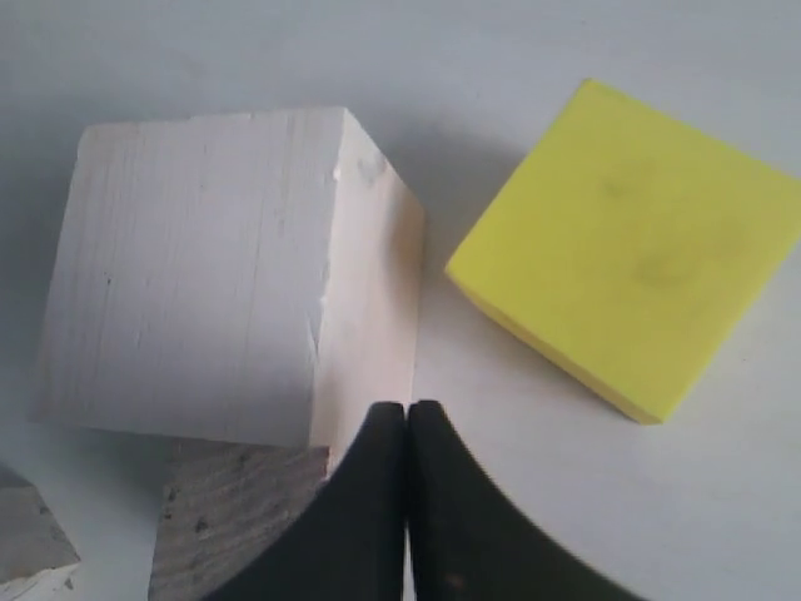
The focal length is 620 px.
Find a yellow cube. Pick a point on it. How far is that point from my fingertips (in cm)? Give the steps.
Where the fingertips would meet: at (406, 449), depth ≈ 12.0 cm
Yellow cube: at (630, 241), depth ≈ 14.3 cm
Forward = object depth - fingertip depth = 14.3 - 12.0 = 2.3 cm
Right of the fingertips ≈ 5.2 cm
Down from the fingertips ≈ -4.2 cm
Total distance = √(forward² + right² + down²) = √(2.3² + 5.2² + (-4.2)²) = 7.1 cm
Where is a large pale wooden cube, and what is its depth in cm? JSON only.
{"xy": [232, 303], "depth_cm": 14.4}
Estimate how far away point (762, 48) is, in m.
0.203
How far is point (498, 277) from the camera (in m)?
0.150
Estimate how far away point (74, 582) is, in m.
0.229
